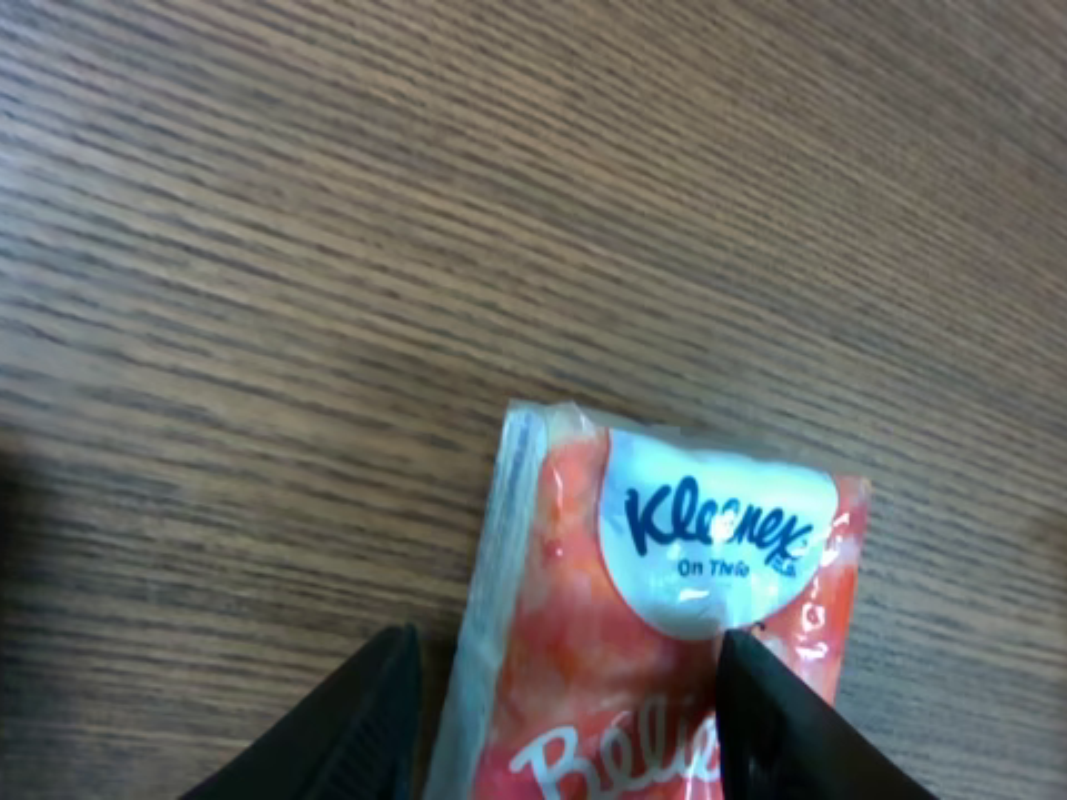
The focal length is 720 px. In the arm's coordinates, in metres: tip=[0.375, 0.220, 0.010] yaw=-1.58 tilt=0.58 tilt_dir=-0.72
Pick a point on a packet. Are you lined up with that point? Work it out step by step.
Packet: pixel (665, 541)
Spot straight below the gripper: (565, 662)
Offset right in the image: about 0.011 m
Offset up in the image: about 0.016 m
Image right, in the arm's axes = (cos(yaw), sin(yaw)) = (cos(-1.58), sin(-1.58)) = (-0.009, -1.000)
Image up, in the arm's axes = (-sin(yaw), cos(yaw)) = (1.000, -0.009)
Move = offset right * image right + offset up * image up = 0.011 * (-0.009, -1.000) + 0.016 * (1.000, -0.009) = (0.016, -0.011) m
Goal = tip + move = (0.375, 0.220) + (0.016, -0.011) = (0.391, 0.209) m
Distance to move = sqrt(0.016^2 + (-0.011)^2) = 0.019 m
Lined up (within 0.02 m)? 0.019 < 0.02, so yes
